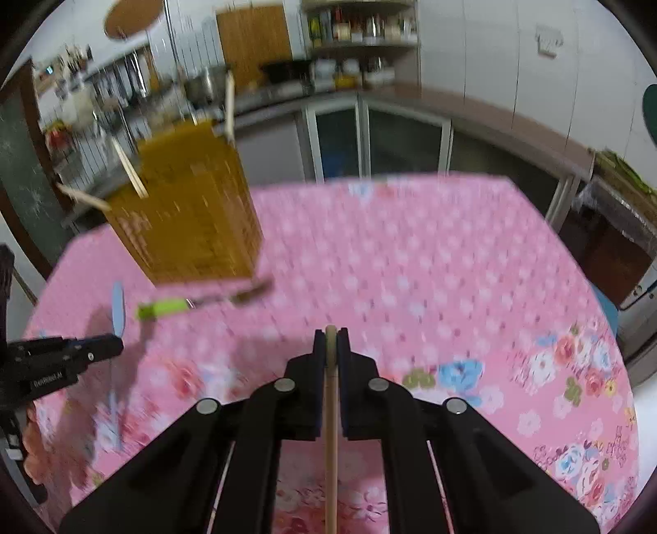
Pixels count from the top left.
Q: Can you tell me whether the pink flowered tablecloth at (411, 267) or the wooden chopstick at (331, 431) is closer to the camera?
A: the wooden chopstick
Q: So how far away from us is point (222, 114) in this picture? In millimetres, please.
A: about 847 mm
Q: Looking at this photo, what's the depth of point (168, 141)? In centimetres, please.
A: about 21.0 cm
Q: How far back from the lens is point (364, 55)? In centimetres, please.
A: about 128.1 cm
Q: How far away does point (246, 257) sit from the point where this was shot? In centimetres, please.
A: about 24.9 cm
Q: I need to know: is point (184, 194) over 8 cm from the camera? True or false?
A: true
